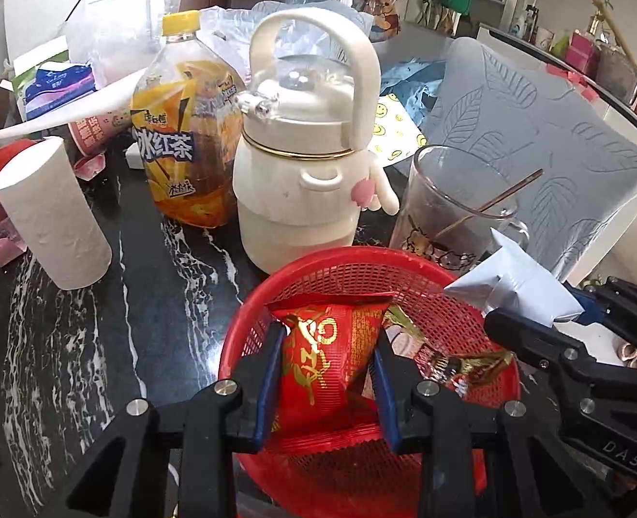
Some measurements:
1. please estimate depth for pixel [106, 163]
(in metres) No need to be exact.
~0.34 meters
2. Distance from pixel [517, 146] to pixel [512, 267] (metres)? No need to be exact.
~0.43 meters
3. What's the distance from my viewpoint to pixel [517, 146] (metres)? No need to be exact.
~0.41 meters
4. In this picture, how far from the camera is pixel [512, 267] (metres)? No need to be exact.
~0.12 meters
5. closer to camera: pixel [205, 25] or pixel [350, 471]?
pixel [350, 471]
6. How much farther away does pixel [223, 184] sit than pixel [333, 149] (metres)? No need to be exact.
~0.08 meters
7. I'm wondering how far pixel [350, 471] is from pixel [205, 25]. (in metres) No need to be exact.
~0.48 meters
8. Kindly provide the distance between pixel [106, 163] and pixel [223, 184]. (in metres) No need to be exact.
~0.27 meters
